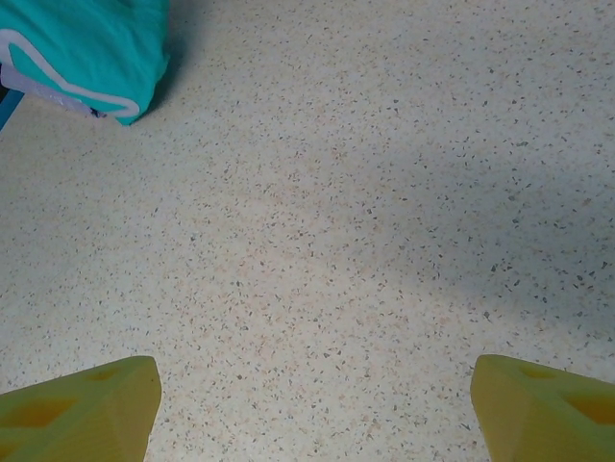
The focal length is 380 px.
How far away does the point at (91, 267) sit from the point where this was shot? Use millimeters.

387

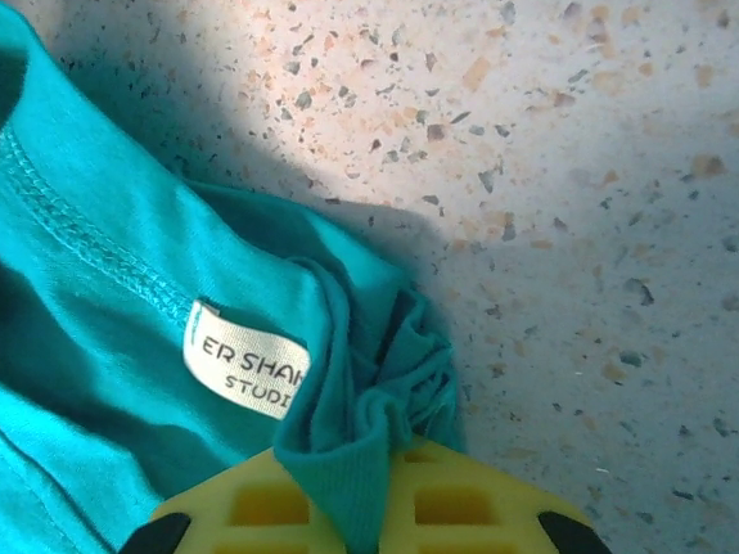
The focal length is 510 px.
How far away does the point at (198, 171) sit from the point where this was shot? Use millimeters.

116

